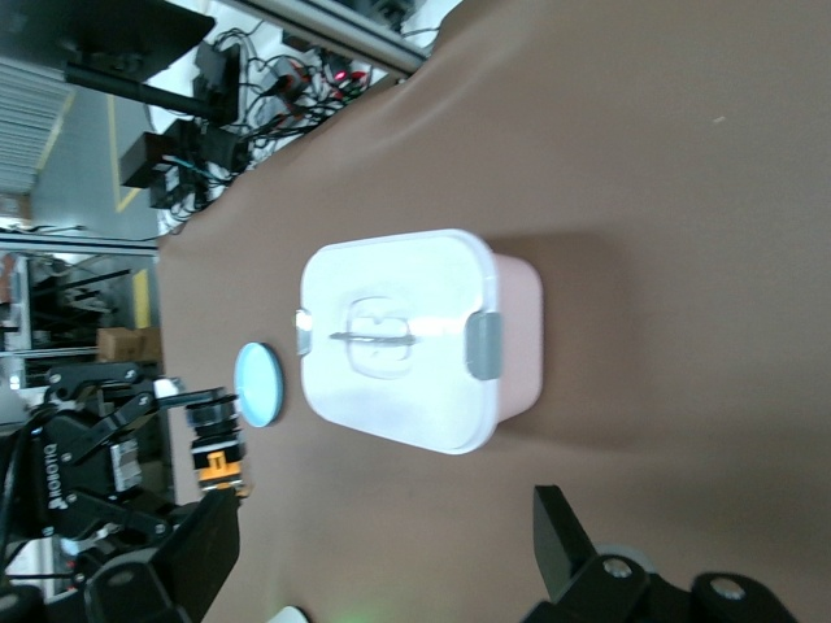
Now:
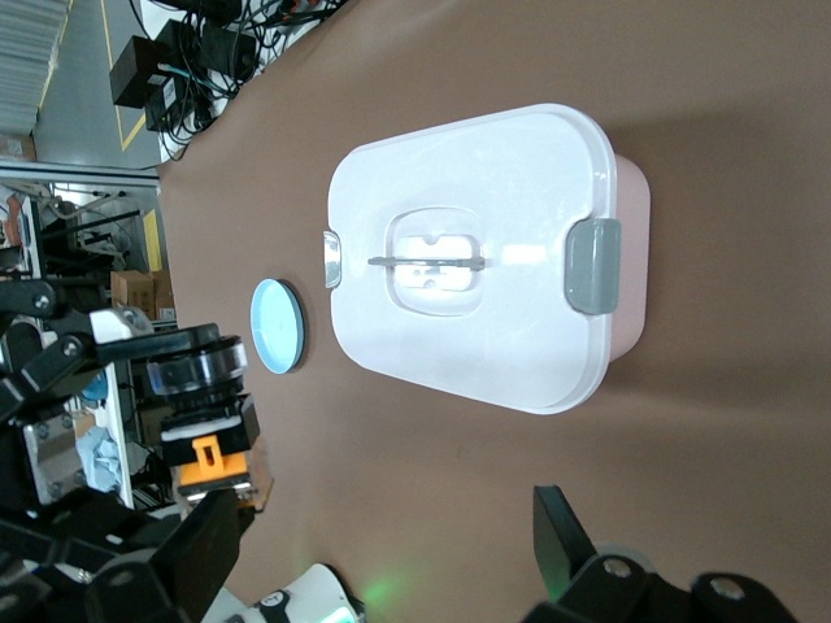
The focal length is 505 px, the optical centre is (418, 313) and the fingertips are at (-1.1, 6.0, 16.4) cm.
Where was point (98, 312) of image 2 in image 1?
[158, 379]
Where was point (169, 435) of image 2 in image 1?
[195, 450]
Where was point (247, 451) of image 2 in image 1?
[240, 461]
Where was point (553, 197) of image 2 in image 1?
[457, 295]
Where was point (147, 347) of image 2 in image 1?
[186, 400]
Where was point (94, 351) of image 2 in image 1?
[156, 402]
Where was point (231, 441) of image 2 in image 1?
[231, 455]
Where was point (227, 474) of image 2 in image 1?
[228, 474]
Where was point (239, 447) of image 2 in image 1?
[235, 458]
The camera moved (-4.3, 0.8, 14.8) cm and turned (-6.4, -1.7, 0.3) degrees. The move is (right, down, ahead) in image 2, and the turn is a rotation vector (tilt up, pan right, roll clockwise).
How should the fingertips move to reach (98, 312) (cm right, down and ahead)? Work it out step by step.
Match in image 1: (158, 379)
Lens distortion: small
Corrected for the turn = (158, 379) rotated by (6.4, 1.7, -0.3) degrees = (179, 323)
Shift in x = 179 - 98 = 81 px
Pixels from centre = 179 - 418 = -239 px
Depth = (focal length * move right - pixels from centre * move ahead) / shift = (505 * (-4.3) - (-239) * 14.8) / 81 = (-2171.5 - (-3537.2)) / 81 = 1365.7 / 81 = 16.9 cm
Right of the camera ≈ -10.9 cm
Down from the camera ≈ 0.0 cm
From the fingertips = (right, down, depth) - fingertips = (-10.9, 0.0, 16.9) - (-1.1, 6.0, 16.4) = (-9.8, -6.0, 0.5) cm
Would closing now pinch that exact spot? no
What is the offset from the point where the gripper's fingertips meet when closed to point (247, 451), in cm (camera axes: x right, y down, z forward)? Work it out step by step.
Match in image 1: (240, 461)
Lens distortion: small
Corrected for the turn = (240, 461) rotated by (6.4, 1.7, -0.3) degrees = (262, 401)
Shift in y = 401 - 451 = -50 px
Pixels from centre = 401 - 313 = 88 px
Depth = (focal length * move down - pixels from centre * move ahead) / shift = (505 * 0.8 - 88 * 14.8) / (-50) = (404 - 1302.4) / (-50) = -898.4 / (-50) = 18.0 cm
Right of the camera = (x - centre x) * depth / focal length = (247 - 418) * 18.0 / 505 = -6.1 cm
Down from the camera = (y - centre y) * depth / focal length = (451 - 313) * 18.0 / 505 = 4.9 cm
From the fingertips = (right, down, depth) - fingertips = (-6.1, 4.9, 18.0) - (-1.1, 6.0, 16.4) = (-5.0, -1.1, 1.6) cm
Would closing now pinch that exact spot? no
